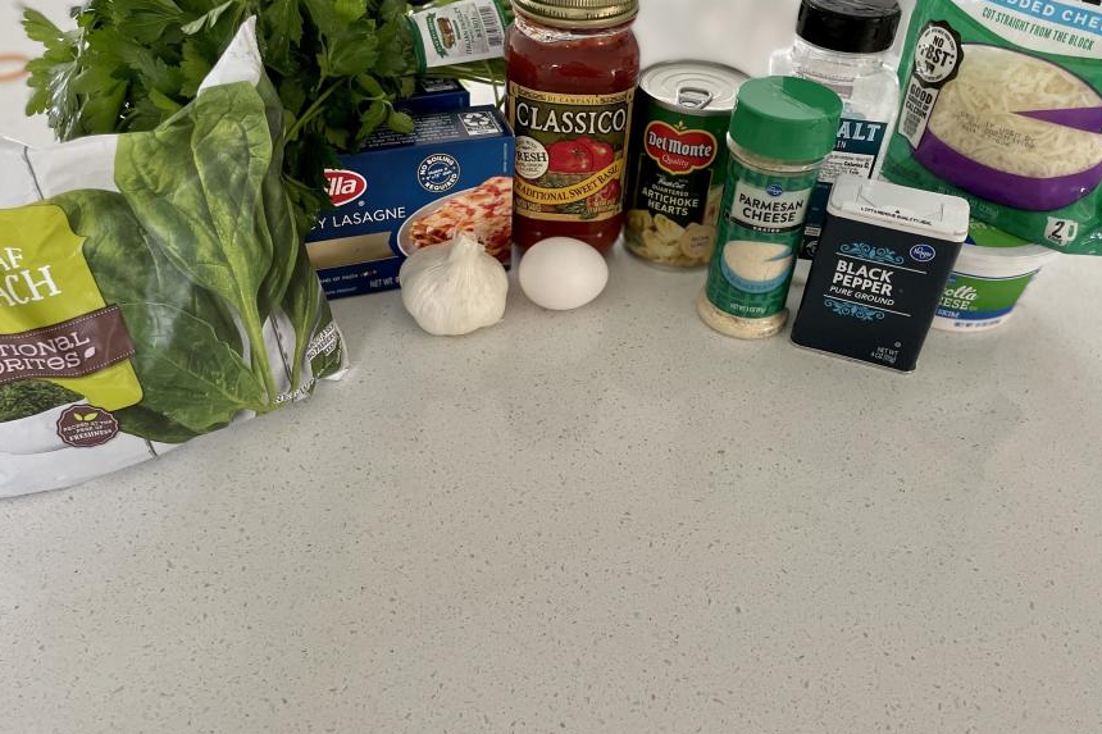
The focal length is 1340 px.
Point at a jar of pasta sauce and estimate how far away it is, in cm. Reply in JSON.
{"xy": [570, 94], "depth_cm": 74.2}
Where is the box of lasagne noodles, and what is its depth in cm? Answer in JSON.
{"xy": [414, 199], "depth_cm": 75.8}
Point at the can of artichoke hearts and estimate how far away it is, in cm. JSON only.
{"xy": [678, 160], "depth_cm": 77.3}
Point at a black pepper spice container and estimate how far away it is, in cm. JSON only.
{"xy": [879, 272], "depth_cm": 72.5}
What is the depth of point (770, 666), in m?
0.626
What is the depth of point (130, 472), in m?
0.693
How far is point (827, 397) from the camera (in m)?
0.755
